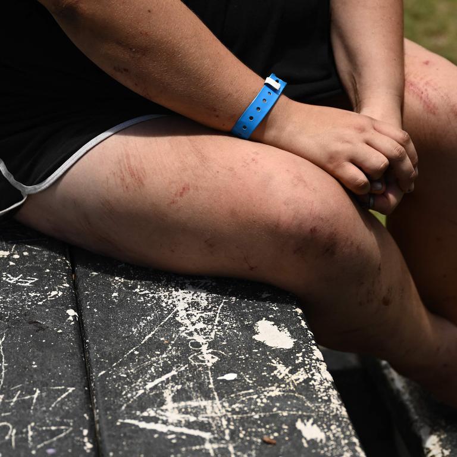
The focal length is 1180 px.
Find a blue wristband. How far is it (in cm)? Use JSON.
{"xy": [259, 107], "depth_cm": 133.3}
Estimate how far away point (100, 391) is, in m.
1.176
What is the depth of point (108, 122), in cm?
133.4
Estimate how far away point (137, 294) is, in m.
1.312
